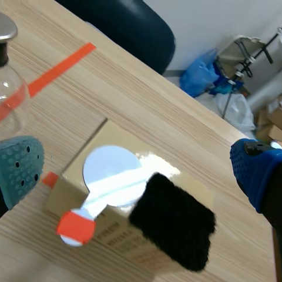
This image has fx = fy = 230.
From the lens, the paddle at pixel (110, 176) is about 24 centimetres away.
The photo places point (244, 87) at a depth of 219 centimetres.
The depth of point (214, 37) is 166 centimetres.
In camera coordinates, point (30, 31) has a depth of 46 centimetres.
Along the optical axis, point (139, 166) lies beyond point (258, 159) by 18 centimetres.
